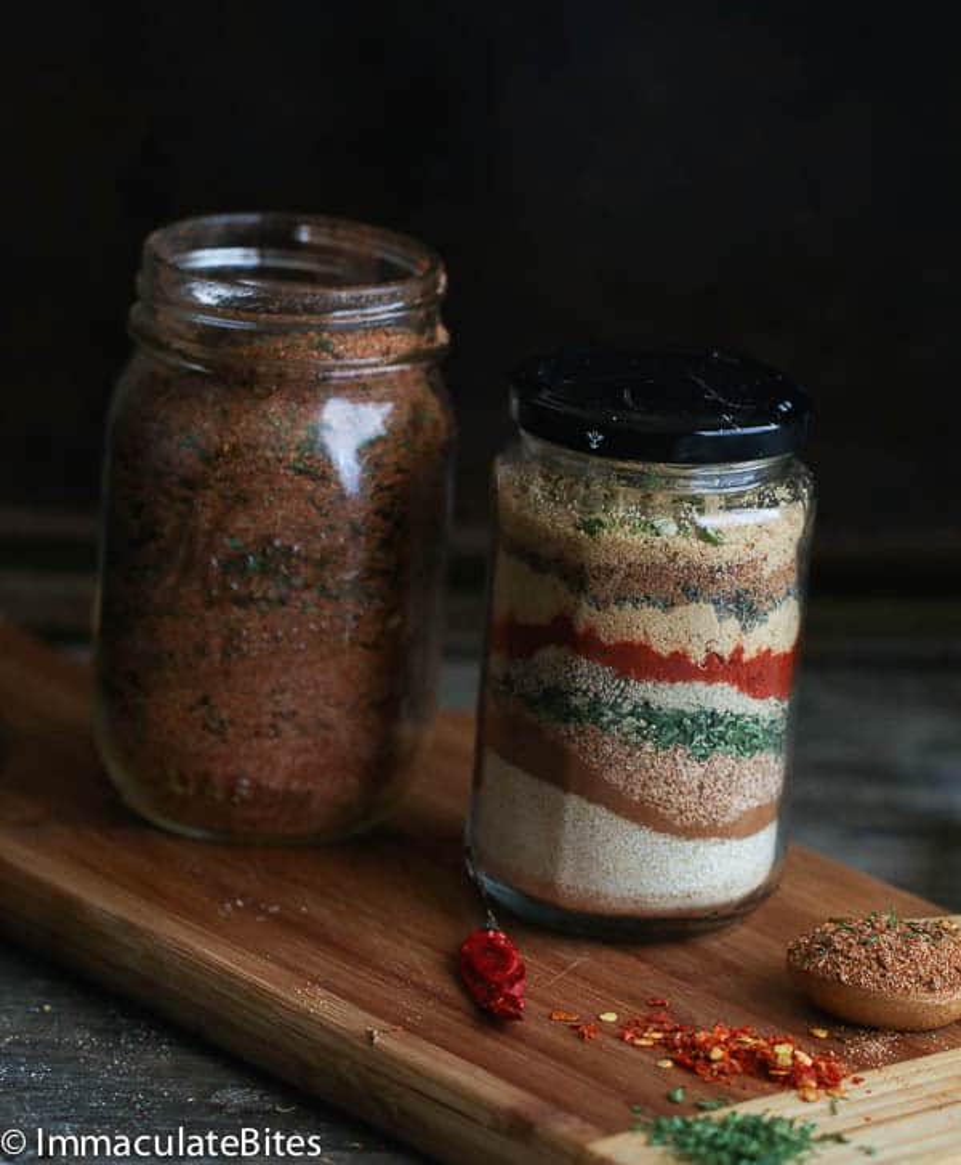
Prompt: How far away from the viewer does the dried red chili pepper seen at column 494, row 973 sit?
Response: That's 61.6 cm.

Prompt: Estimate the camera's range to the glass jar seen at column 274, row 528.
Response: 64.8 cm or so.

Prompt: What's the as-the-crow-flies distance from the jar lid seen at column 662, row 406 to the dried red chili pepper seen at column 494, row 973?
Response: Around 12.3 cm.

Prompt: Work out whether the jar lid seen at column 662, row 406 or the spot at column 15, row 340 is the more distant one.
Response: The spot at column 15, row 340 is more distant.

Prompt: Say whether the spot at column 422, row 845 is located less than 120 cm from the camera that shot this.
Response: yep

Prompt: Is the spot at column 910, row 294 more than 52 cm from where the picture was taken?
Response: yep

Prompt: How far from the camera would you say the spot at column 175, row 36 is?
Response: Looks like 81.4 cm.

